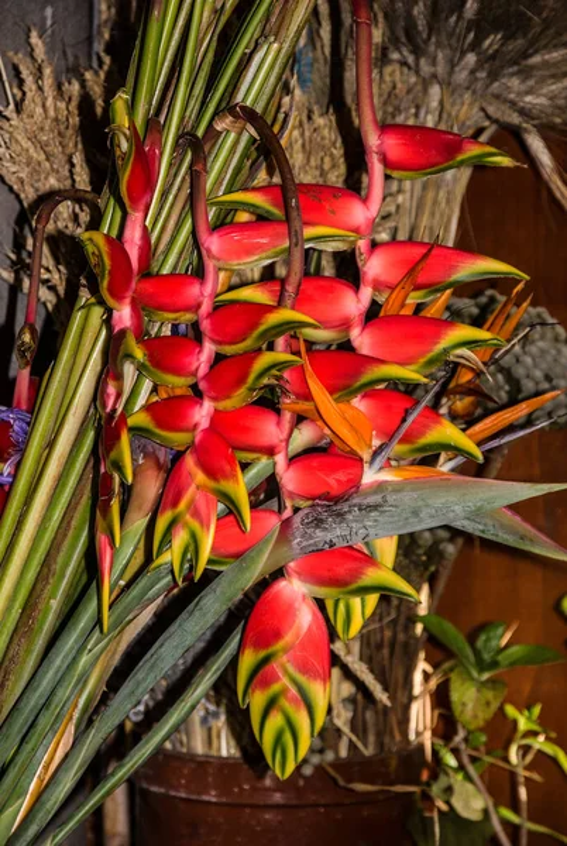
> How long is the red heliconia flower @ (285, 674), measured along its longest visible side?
About 149mm
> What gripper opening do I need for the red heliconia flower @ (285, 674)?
About 69mm
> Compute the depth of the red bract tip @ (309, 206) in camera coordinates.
About 1191mm
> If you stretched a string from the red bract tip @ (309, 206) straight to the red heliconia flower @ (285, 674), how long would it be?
About 354mm
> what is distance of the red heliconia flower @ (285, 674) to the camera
About 1187mm
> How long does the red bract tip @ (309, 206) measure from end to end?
About 124mm
